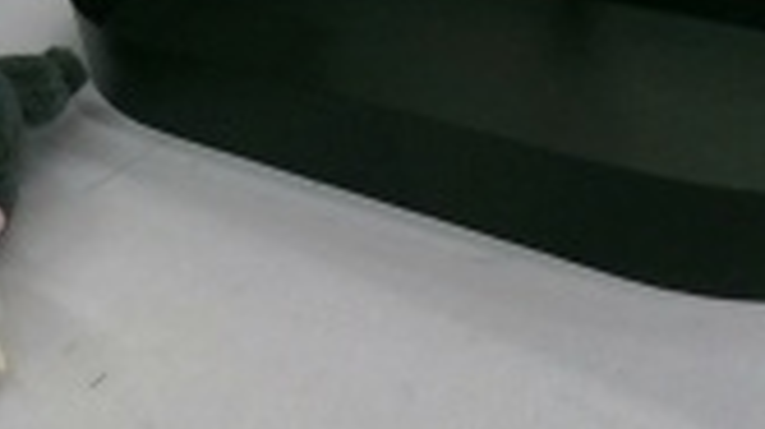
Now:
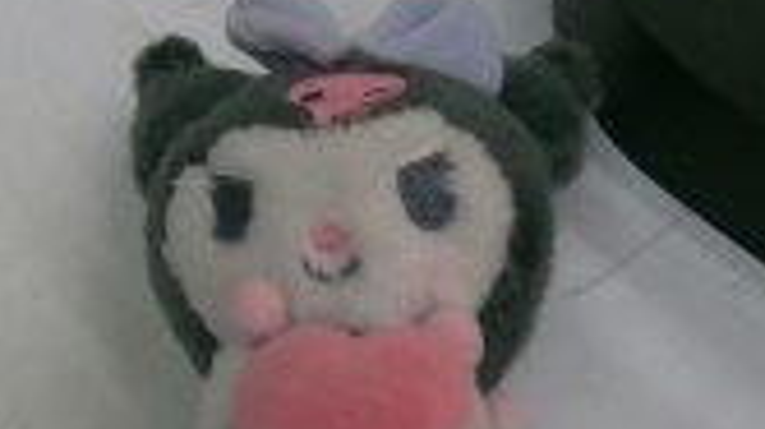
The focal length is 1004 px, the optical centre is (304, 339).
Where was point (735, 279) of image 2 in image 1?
[195, 161]
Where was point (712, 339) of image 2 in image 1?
[177, 191]
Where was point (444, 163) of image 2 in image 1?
out of view
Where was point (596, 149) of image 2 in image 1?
[110, 119]
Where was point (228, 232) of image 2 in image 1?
out of view
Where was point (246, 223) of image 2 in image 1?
out of view
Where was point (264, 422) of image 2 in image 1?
out of view
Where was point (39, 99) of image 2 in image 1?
out of view
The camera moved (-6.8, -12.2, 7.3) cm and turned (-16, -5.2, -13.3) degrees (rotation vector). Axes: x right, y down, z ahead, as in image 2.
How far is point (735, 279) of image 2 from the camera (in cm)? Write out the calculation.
Same point in image 1: (195, 161)
Lens distortion: small
Without the rotation = (195, 161) rotated by (16, 5.2, 13.3) degrees = (363, -160)
Parallax in y = -160 − 279 = -439 px
Pixels from centre = -160 − 339 = -499 px
Depth = (focal length × move down − pixels from centre × move ahead) / parallax = (1004 × (-12.2) − (-499) × 7.3) / (-439) = (-12248.8 − (-3642.7)) / (-439) = -8606.1 / (-439) = 19.6 cm
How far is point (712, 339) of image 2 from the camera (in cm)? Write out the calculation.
Same point in image 1: (177, 191)
Lens distortion: small
Without the rotation = (177, 191) rotated by (16, 5.2, 13.3) degrees = (336, -129)
Parallax in y = -129 − 339 = -468 px
Pixels from centre = -129 − 339 = -468 px
Depth = (focal length × move down − pixels from centre × move ahead) / parallax = (1004 × (-12.2) − (-468) × 7.3) / (-468) = (-12248.8 − (-3416.4)) / (-468) = -8832.4 / (-468) = 18.9 cm
